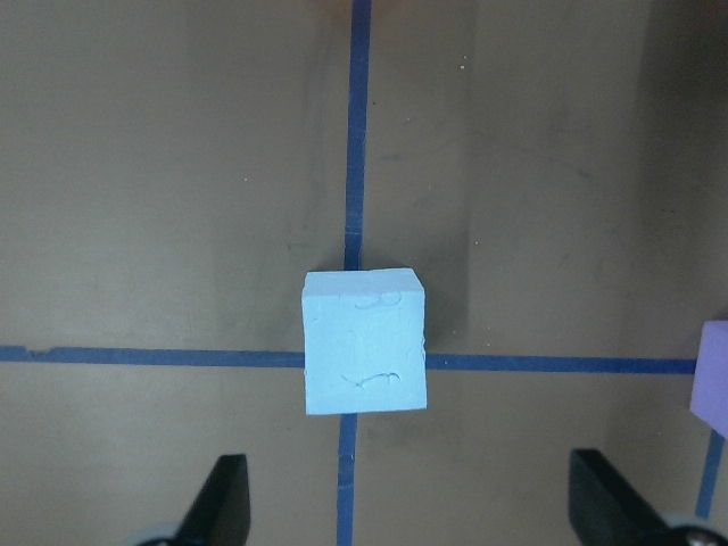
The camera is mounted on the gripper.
From the camera's view, to catch the purple cube at <709, 404> before it topples sideways into the top block at <362, 315>, put the support on its left or right side? Answer in JSON. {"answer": "left"}
Which side of the top block at <362, 315> is the purple cube at <709, 404> not on, left or right? Answer in JSON. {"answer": "left"}
